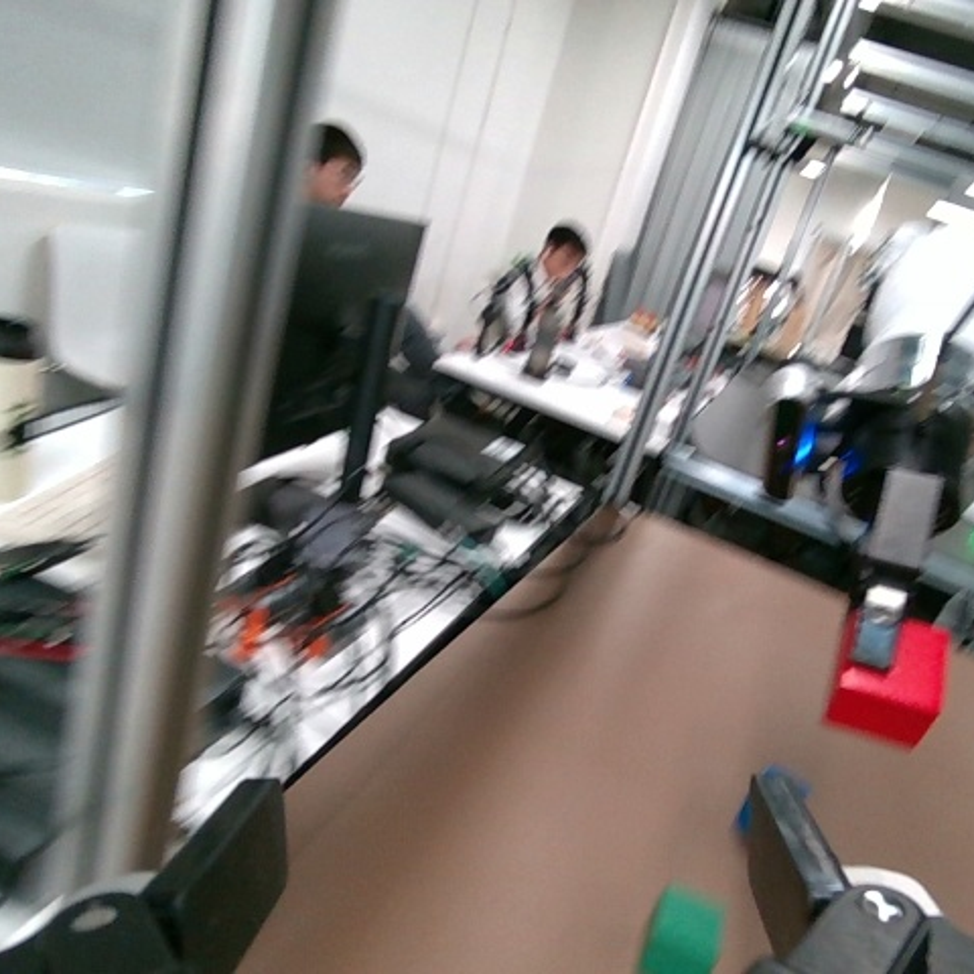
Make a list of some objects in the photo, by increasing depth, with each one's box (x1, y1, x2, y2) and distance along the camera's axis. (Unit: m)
- black computer monitor: [260, 207, 424, 459]; 0.980 m
- white desk: [434, 351, 680, 457]; 2.235 m

